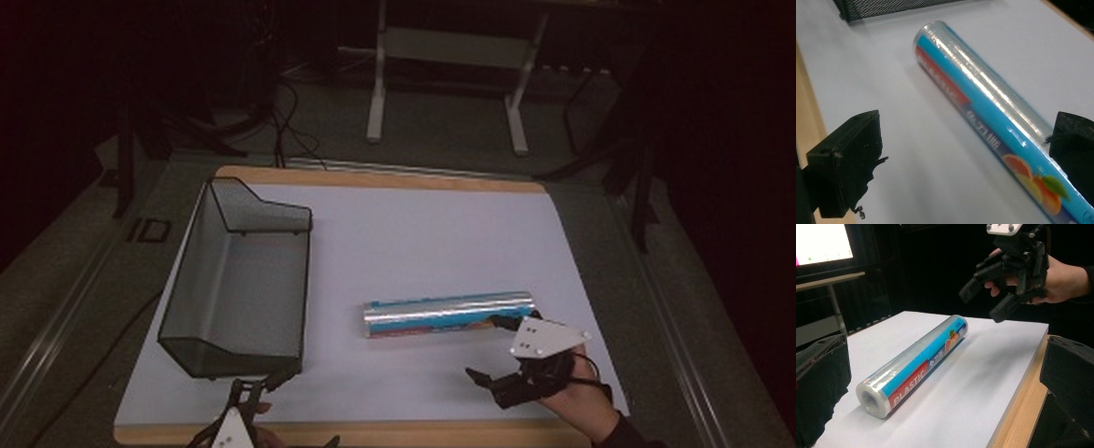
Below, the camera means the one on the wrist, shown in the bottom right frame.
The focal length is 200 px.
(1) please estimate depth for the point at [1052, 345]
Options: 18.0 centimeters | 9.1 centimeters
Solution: 9.1 centimeters
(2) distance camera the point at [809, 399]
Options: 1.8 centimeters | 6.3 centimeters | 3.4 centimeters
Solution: 6.3 centimeters
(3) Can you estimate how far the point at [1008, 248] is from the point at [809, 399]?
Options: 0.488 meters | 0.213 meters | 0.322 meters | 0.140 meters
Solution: 0.322 meters
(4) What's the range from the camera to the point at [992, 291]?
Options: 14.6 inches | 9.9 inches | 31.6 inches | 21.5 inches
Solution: 14.6 inches
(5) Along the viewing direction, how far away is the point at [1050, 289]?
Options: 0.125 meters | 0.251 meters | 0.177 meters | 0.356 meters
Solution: 0.356 meters
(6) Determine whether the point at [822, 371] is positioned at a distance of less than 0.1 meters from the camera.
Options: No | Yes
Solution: Yes
